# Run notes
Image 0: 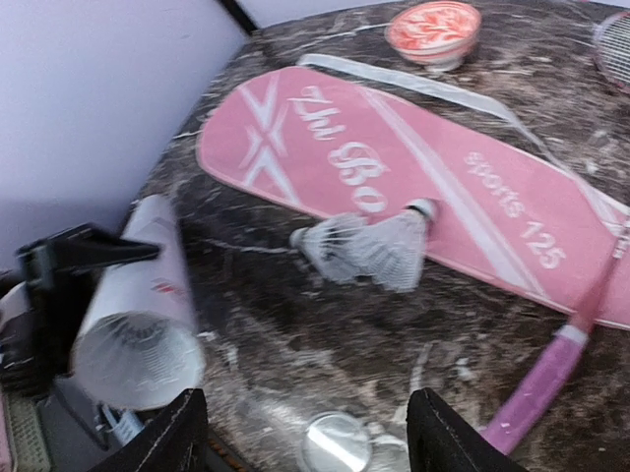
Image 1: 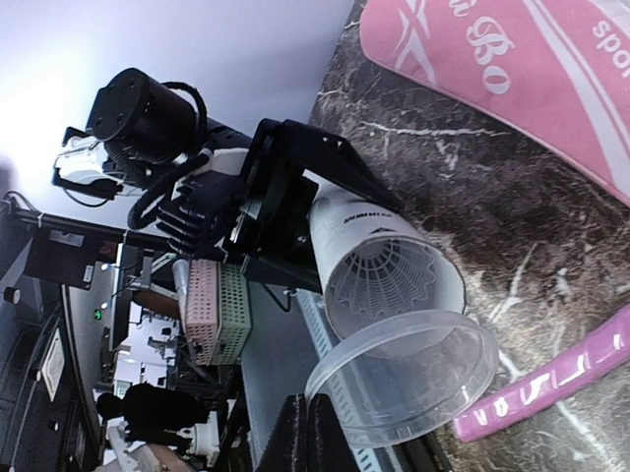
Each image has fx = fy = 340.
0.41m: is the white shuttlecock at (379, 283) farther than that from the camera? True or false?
False.
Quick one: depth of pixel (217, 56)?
Roughly 0.645m.
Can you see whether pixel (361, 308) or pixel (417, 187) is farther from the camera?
Pixel (417, 187).
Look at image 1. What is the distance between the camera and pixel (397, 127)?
Roughly 0.400m.
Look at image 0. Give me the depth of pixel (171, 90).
Roughly 0.670m.
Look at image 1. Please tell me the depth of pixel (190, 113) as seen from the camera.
Roughly 0.231m.
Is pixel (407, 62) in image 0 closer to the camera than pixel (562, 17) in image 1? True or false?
False.
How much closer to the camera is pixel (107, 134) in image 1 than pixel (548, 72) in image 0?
0.096m.
